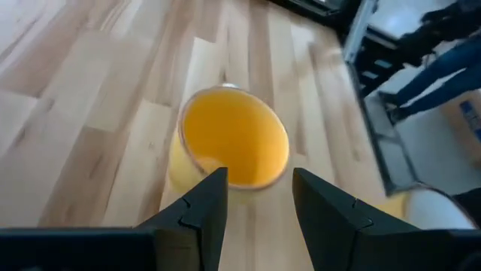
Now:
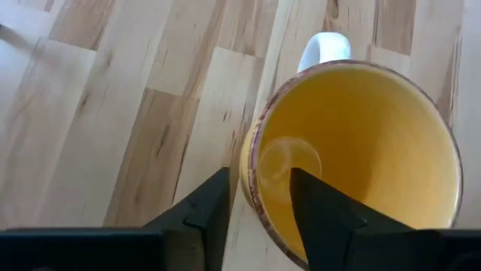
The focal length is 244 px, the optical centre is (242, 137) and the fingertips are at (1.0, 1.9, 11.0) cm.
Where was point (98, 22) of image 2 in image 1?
[43, 77]
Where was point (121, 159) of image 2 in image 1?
[55, 179]
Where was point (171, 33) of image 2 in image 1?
[108, 88]
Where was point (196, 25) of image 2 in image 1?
[127, 84]
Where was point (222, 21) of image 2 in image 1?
[147, 82]
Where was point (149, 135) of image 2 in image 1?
[83, 161]
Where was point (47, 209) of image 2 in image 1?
out of view
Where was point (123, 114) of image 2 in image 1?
[60, 145]
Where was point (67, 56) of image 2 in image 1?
[8, 101]
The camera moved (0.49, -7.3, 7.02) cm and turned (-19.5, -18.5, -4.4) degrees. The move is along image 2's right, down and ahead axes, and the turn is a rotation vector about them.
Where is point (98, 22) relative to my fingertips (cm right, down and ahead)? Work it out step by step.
In image 1: (43, 77)
Lens distortion: small
Corrected for the turn = (43, 77) rotated by (19.5, 18.5, 4.4) degrees = (139, -14)
Shift in x = 139 - 98 = 41 px
Pixels from centre = 139 - 242 = -103 px
Depth = (focal length * move right - pixels from centre * move ahead) / shift = (244 * 0.49 - (-103) * 7.02) / 41 = (119.56 - (-723.06)) / 41 = 842.62 / 41 = 20.6 cm
Right of the camera ~ -12.3 cm
Down from the camera ~ -9.8 cm
Offset = (right, down, depth) - fingertips = (-12.3, -9.8, 20.6) - (1.0, 1.9, 11.0) = (-13.3, -11.7, 9.6) cm
Would closing now pinch that exact spot? no
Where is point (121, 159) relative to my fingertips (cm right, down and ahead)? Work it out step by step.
In image 1: (55, 179)
Lens distortion: small
Corrected for the turn = (55, 179) rotated by (19.5, 18.5, 4.4) degrees = (158, 85)
Shift in y = 85 - 159 = -74 px
Pixels from centre = 85 - 137 = -52 px
Depth = (focal length * move down - pixels from centre * move ahead) / shift = (244 * (-7.3) - (-52) * 7.02) / (-74) = (-1781.2 - (-365.04)) / (-74) = -1416.16 / (-74) = 19.1 cm
Right of the camera = (x - centre x) * depth / focal length = (121 - 242) * 19.1 / 244 = -9.5 cm
Down from the camera = (y - centre y) * depth / focal length = (159 - 137) * 19.1 / 244 = 1.7 cm
Offset = (right, down, depth) - fingertips = (-9.5, 1.7, 19.1) - (1.0, 1.9, 11.0) = (-10.5, -0.2, 8.1) cm
Would closing now pinch that exact spot? no
